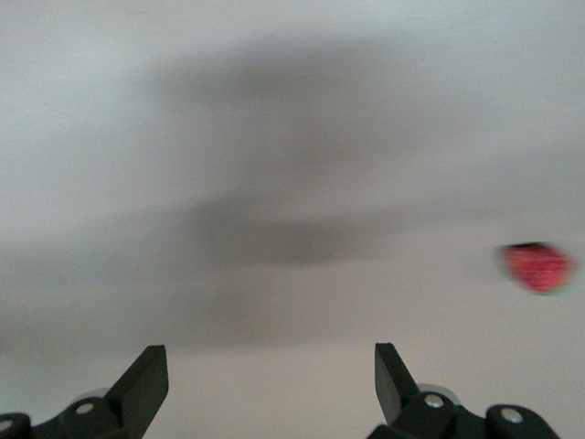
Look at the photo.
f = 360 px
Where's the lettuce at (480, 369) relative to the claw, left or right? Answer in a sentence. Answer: The camera can't see the lettuce from here.
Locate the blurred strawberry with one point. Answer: (538, 266)
